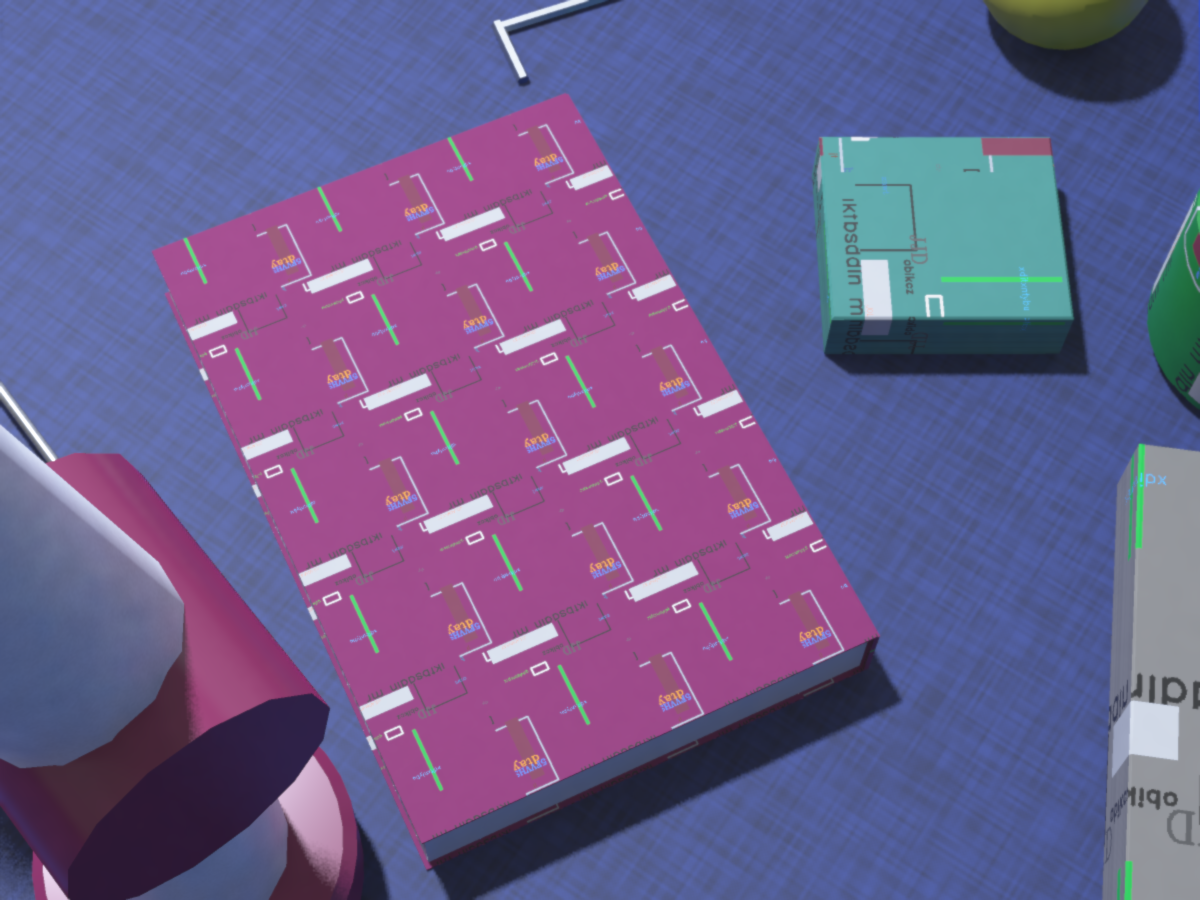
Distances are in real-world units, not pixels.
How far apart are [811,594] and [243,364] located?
207 mm

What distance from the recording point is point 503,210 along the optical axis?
77.3cm

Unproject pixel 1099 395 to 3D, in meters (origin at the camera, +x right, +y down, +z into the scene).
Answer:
(0.178, -0.019, 0.778)

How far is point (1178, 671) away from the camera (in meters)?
0.70

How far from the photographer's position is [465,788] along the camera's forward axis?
0.68 meters

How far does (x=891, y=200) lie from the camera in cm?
78.3

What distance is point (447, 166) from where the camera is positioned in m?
0.78

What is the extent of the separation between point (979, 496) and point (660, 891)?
18.0 cm

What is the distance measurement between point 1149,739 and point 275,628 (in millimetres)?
286

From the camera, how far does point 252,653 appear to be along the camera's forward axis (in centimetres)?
51.2

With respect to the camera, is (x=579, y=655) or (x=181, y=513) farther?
(x=181, y=513)

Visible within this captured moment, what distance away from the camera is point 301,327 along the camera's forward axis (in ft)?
2.46

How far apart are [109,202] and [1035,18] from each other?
34.9 cm

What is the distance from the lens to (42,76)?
83.2cm

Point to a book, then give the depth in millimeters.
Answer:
(509, 475), 726 millimeters

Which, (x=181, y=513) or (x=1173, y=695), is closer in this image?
(x=1173, y=695)

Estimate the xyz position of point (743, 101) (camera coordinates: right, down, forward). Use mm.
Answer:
(55, -133, 833)
